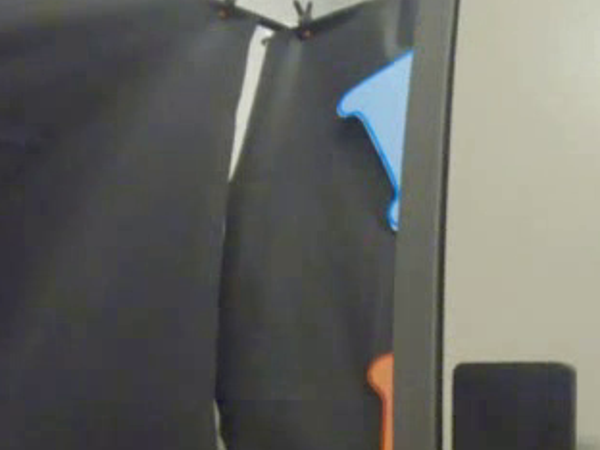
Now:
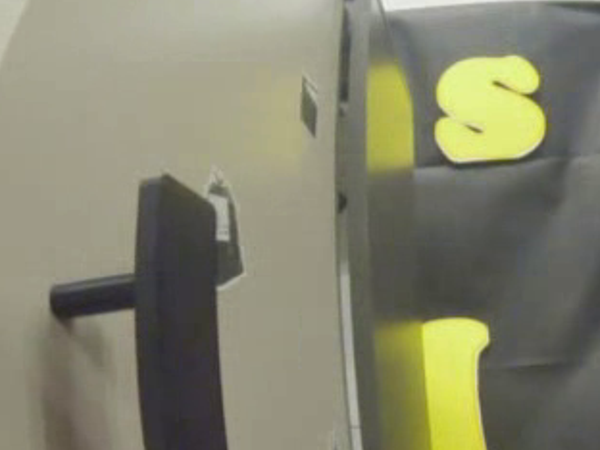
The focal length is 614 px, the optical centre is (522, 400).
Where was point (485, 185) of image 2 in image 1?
out of view
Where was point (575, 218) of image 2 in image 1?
out of view
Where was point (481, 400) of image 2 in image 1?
out of view
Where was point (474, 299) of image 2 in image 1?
out of view
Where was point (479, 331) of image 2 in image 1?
out of view
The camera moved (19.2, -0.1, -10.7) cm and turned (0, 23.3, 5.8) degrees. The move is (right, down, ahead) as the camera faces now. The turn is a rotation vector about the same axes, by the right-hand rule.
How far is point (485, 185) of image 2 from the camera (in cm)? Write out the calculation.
Same point in image 1: out of view, so can't triangulate
Depth ~ 98.6 cm
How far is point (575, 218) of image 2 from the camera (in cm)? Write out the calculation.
Same point in image 1: out of view, so can't triangulate
Depth ~ 98.6 cm
